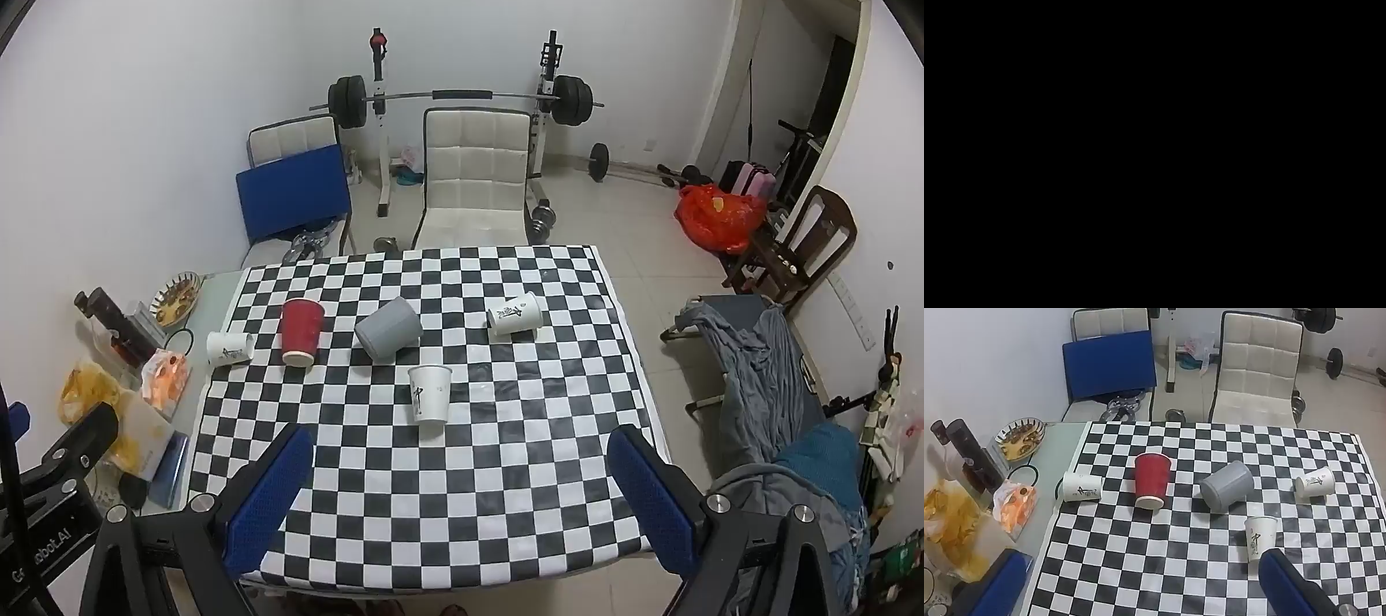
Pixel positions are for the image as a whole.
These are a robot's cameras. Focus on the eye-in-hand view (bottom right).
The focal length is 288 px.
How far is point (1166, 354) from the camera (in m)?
2.41
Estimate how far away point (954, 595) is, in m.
0.53
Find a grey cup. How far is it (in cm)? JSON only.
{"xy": [1227, 485], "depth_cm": 60.3}
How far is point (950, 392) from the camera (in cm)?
62.6
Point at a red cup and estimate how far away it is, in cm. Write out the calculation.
Location: (1150, 480)
Opposite edges: (1150, 510), (1153, 452)
Size in the image = √((1153 − 1150)² + (510 − 452)²) = 58 px
Physical size ≈ 13.3 cm
Depth = focal length × physical size / size in the image = 288 × 13.3 / 58 = 66.0 cm
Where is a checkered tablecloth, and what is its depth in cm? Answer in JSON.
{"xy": [1186, 607], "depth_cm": 51.6}
